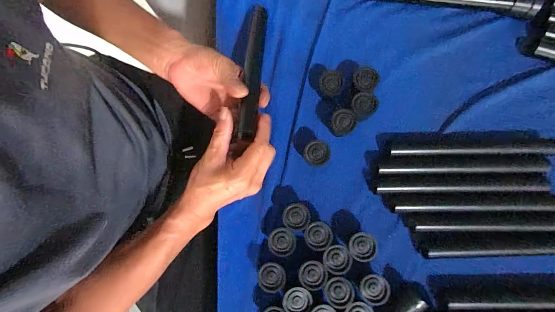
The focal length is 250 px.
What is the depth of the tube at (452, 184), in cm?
34.0
